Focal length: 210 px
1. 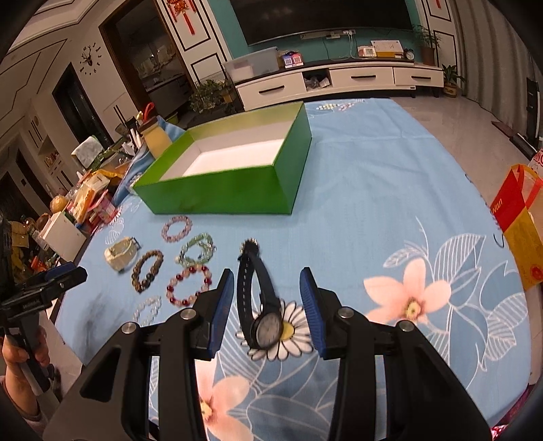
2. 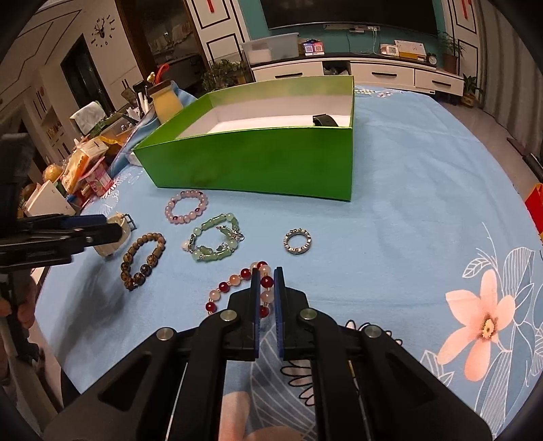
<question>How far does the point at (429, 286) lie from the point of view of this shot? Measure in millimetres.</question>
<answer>113 mm.</answer>
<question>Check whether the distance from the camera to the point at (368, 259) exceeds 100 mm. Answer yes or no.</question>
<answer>Yes.</answer>
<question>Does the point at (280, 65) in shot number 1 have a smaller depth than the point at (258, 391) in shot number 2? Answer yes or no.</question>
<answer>No.</answer>
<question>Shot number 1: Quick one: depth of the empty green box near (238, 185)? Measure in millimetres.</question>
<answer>237 mm.</answer>
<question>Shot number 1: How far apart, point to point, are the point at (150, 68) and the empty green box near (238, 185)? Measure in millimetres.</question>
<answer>4549 mm.</answer>
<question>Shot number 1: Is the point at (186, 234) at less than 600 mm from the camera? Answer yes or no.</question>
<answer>Yes.</answer>
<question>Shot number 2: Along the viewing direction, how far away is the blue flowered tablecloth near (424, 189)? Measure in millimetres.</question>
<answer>169 mm.</answer>
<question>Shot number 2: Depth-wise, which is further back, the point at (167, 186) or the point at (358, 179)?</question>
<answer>The point at (167, 186).</answer>
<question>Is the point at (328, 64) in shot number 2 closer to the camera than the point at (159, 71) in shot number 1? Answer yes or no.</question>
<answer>Yes.</answer>
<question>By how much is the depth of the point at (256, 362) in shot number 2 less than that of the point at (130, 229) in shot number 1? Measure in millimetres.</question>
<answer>247 mm.</answer>
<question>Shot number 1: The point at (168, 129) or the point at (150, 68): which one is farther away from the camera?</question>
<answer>The point at (150, 68).</answer>
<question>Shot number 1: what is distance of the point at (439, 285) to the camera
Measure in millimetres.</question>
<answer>137 mm.</answer>
